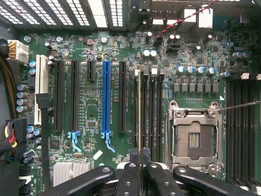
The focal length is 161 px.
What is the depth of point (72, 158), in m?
0.208
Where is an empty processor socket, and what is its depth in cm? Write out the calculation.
Location: (195, 139)
Edges: (172, 139), (222, 137)
Size in the image = sqrt((222 - 172)^2 + (139 - 137)^2) = 50 px
Actual size ≈ 6.8 cm
Depth = focal length * actual size / size in the image = 161 * 6.8 / 50 = 21.9 cm
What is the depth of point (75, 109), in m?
0.201
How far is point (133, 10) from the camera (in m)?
0.193
